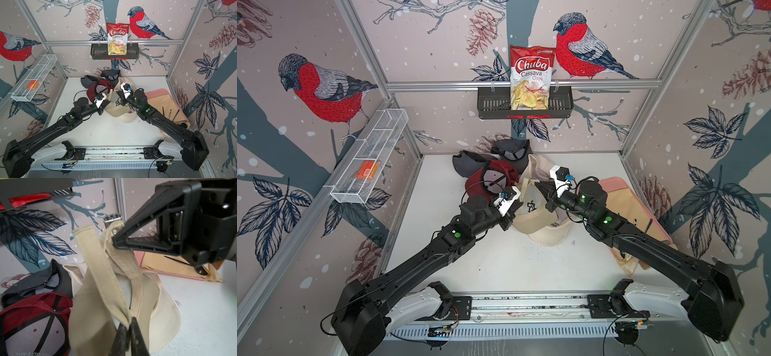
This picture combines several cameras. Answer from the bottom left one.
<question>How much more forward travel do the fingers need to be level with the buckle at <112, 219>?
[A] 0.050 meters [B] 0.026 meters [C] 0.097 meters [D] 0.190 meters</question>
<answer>A</answer>
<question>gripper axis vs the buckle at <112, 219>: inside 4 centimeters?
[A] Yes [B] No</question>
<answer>B</answer>
